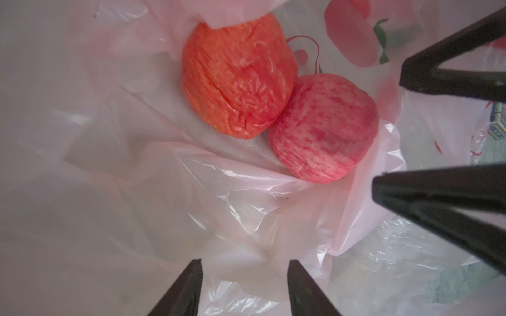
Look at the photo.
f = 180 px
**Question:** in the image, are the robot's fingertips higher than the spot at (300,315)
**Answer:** Yes.

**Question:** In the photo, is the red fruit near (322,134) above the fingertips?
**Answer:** Yes.

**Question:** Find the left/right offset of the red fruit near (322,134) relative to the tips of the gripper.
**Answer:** Right by 5.2cm.

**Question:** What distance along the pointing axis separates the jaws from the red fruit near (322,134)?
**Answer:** 5.6cm.

